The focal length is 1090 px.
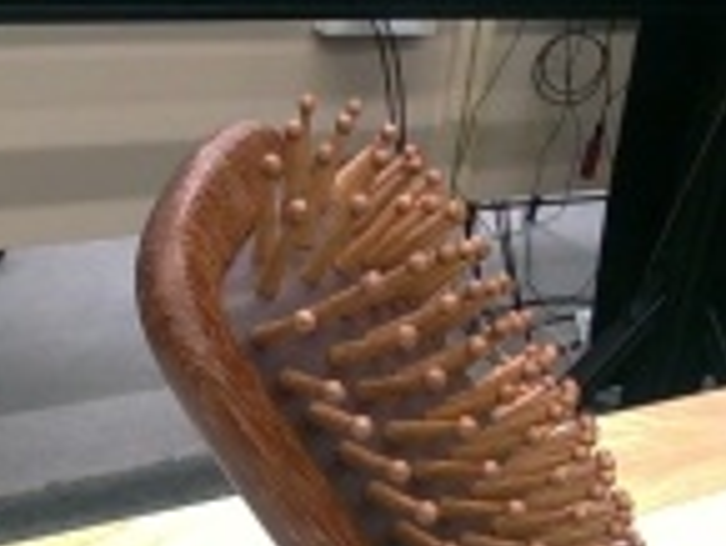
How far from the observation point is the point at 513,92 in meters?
1.645

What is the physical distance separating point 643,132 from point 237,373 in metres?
1.362

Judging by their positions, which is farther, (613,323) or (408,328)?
(613,323)

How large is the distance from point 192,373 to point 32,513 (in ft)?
4.411

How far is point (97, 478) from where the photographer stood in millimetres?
1470

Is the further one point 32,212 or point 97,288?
point 97,288

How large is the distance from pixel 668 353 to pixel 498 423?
1.382 meters

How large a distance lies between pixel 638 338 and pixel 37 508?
82.8 centimetres

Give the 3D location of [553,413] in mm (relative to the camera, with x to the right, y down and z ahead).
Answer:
(29, 22, 168)

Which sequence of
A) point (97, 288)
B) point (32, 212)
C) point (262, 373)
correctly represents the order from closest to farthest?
point (262, 373), point (32, 212), point (97, 288)

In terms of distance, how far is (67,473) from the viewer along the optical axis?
1.470 metres

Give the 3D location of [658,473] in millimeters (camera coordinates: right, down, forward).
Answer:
(140, 96, 520)

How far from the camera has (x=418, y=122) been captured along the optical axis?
1584 millimetres

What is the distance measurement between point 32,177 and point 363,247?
127.9 cm

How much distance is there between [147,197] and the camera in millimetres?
1450

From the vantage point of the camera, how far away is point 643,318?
4.765 feet

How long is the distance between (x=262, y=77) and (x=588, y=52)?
0.524 m

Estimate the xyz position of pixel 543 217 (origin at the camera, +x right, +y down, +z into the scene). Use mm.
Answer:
(339, -101, 2098)

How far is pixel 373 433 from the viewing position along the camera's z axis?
5.75 inches

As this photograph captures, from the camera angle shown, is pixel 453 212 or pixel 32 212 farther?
pixel 32 212

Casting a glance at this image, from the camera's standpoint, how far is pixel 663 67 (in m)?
1.400

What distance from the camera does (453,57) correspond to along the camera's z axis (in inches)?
61.47

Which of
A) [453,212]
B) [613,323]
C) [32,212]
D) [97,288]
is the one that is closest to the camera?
[453,212]
